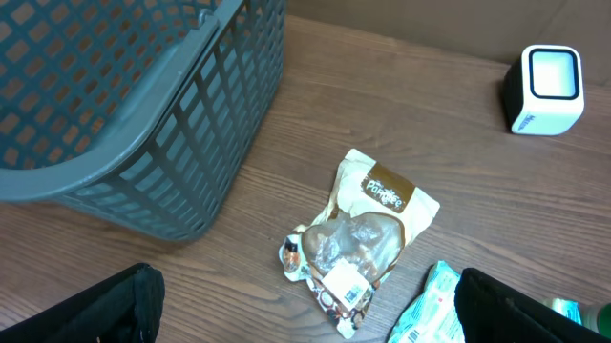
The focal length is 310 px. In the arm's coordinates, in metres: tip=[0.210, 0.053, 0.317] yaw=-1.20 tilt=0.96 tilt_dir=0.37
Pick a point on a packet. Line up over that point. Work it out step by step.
Packet: at (338, 253)
Spot straight below the gripper: (302, 328)
Offset right in the picture ≈ 0.043 m
Offset up in the picture ≈ 0.083 m
Picture right, in the arm's axes = (cos(yaw), sin(yaw)) = (cos(-1.20), sin(-1.20)) = (0.362, -0.932)
Picture up, in the arm's axes = (-sin(yaw), cos(yaw)) = (0.932, 0.362)
Move = offset right × picture right + offset up × picture up = 0.043 × (0.362, -0.932) + 0.083 × (0.932, 0.362) = (0.093, -0.010) m
Target = tip + move = (0.210, 0.053) + (0.093, -0.010) = (0.303, 0.043) m
Distance to move = √(0.093² + (-0.010)²) = 0.094 m
Lined up before moving (within 0.02 m)? 0.094 ≥ 0.02, so no
